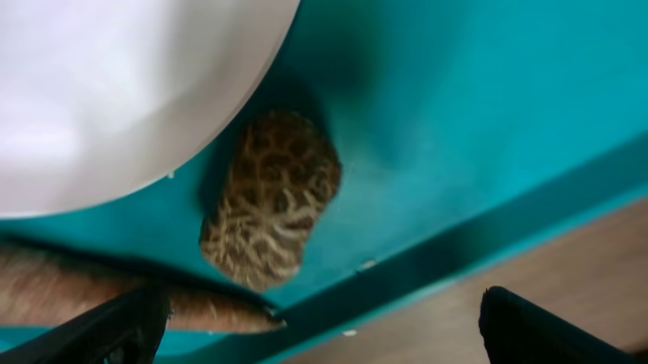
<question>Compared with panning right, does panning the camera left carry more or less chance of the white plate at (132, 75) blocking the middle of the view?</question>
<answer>more</answer>
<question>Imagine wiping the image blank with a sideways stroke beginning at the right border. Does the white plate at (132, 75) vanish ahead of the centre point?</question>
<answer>no</answer>
